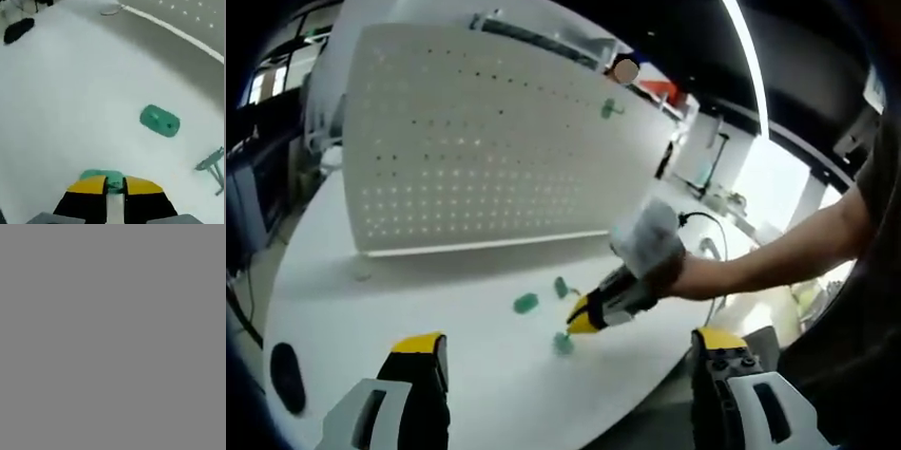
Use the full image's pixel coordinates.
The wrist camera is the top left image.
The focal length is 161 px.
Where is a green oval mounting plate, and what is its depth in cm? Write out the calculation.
Location: (160, 119)
Edges: (154, 132), (164, 111)
Apparent size = √((164 - 154)² + (132 - 111)²) = 23 px
Actual size ≈ 2.5 cm
Depth = focal length · actual size / apparent size = 161 · 2.5 / 23 = 17.5 cm
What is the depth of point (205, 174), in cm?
13.4
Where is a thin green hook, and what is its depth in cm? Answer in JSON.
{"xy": [215, 164], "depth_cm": 12.8}
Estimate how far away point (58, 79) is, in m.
0.23
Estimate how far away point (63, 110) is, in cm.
20.1
